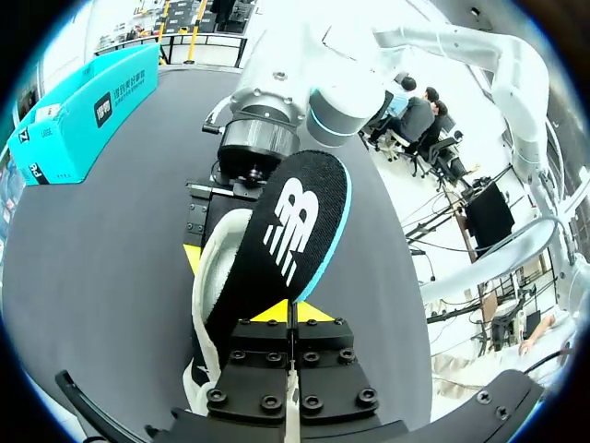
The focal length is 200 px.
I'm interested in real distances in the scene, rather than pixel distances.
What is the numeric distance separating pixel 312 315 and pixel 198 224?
0.15m

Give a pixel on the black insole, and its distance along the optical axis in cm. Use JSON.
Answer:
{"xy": [296, 231], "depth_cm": 9.8}

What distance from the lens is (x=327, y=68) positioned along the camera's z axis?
0.663 feet

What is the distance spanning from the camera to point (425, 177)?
285.9 centimetres

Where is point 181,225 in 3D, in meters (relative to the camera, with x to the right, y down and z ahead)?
(-0.155, -0.001, 0.237)

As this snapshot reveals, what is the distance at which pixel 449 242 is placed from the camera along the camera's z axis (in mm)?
2022

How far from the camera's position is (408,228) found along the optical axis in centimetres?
172.1

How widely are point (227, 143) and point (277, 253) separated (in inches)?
3.54

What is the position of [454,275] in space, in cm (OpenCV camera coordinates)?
(64.3, 19.7, 56.5)

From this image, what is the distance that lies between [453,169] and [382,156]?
1721 millimetres

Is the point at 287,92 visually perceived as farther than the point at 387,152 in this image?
No

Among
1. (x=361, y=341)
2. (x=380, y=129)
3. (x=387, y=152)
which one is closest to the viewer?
(x=361, y=341)

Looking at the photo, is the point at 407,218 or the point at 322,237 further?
the point at 407,218

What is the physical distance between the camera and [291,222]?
10.0cm

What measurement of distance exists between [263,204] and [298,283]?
49 mm

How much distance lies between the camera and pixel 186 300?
0.20 m

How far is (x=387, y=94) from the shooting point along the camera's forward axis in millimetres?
1291

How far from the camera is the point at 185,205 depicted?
9.99 inches

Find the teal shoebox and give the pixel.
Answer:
(74, 114)
